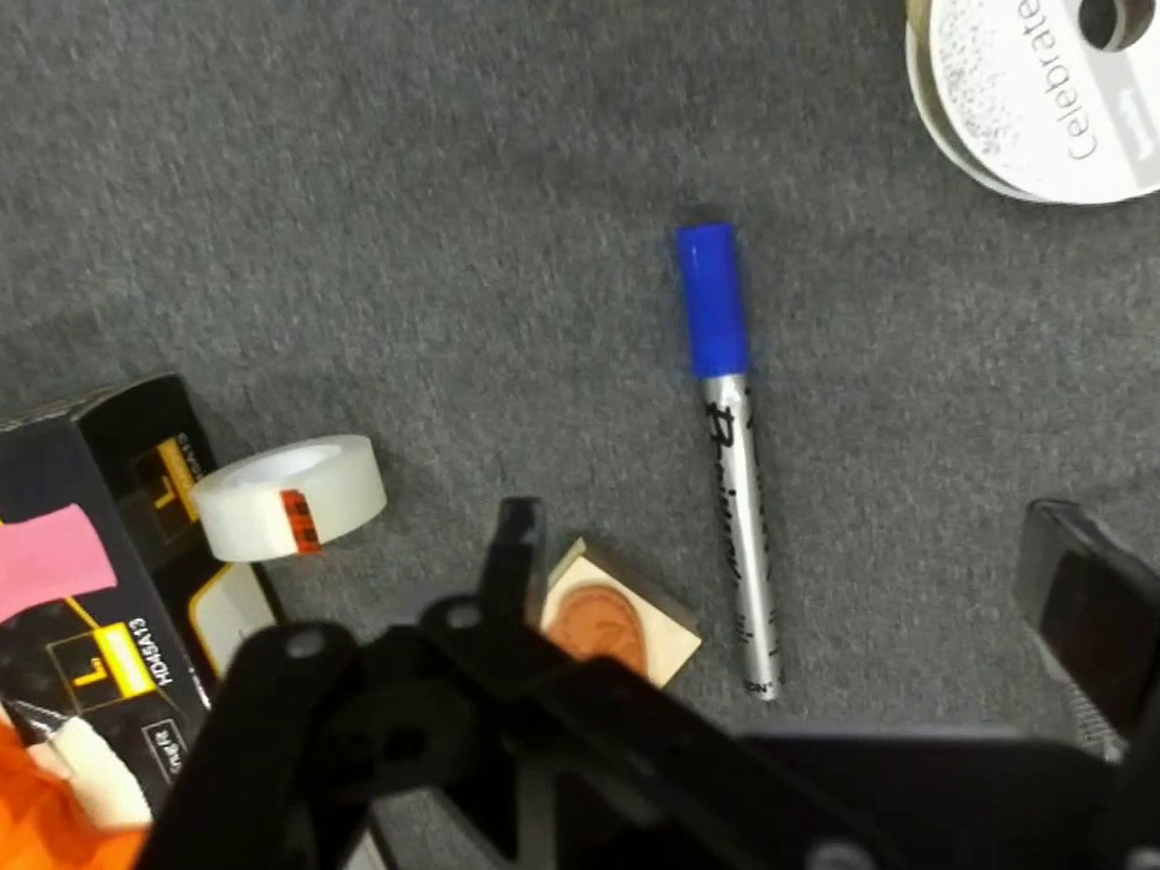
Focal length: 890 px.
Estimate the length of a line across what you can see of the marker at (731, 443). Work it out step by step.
Real span ≈ 16.3 cm
Edges: (703, 223), (764, 699)
Span in pixels = √((764 − 703)² + (699 − 223)²) = 480 px
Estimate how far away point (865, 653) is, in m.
0.32
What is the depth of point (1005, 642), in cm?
31.7
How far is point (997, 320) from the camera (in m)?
0.28
